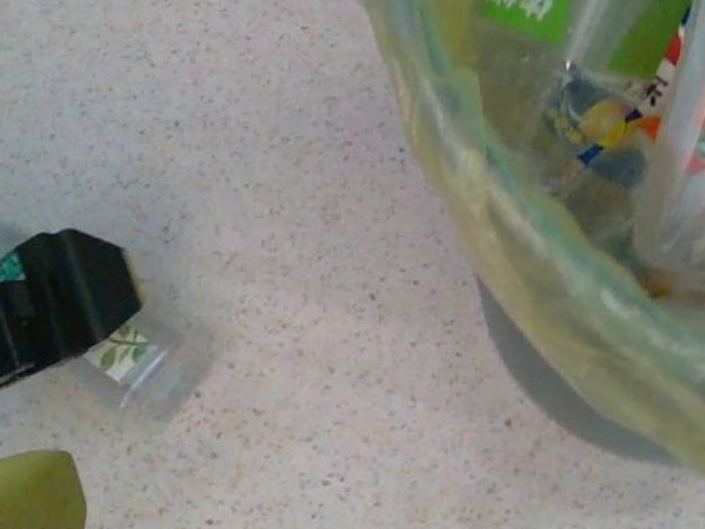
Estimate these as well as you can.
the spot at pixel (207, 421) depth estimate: 40.6 centimetres
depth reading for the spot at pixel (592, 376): 12.7 centimetres
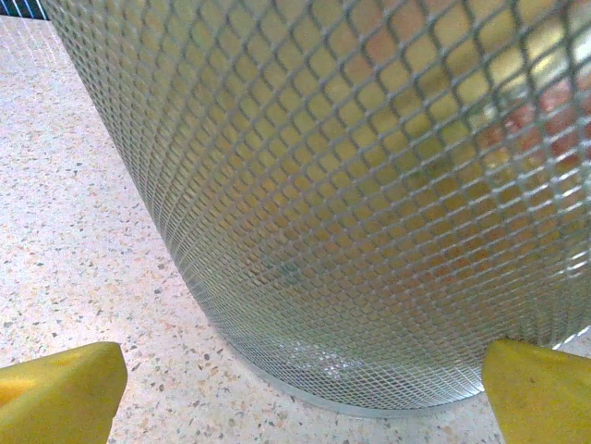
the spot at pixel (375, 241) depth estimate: 7.1 centimetres
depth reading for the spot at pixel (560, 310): 8.3 centimetres
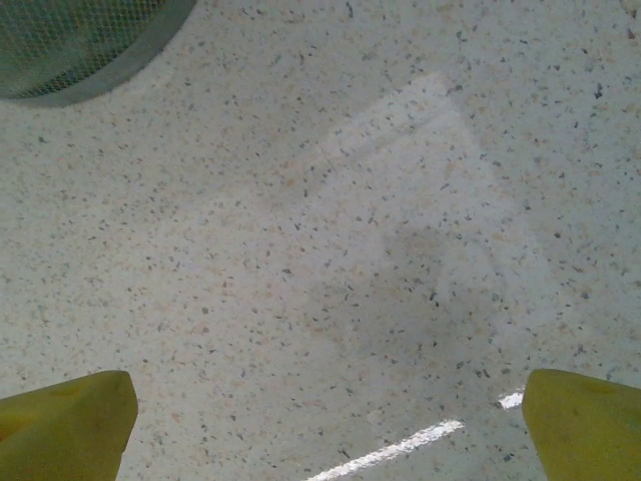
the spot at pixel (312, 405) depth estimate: 19.4 centimetres
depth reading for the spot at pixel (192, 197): 20.9 centimetres
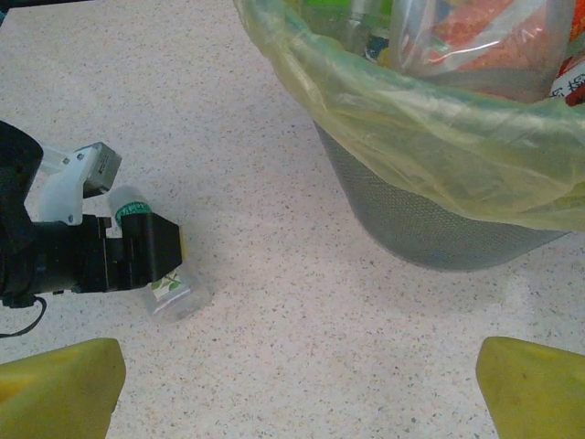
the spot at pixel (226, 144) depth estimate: 45.1 centimetres
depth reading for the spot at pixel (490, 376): 8.8 centimetres
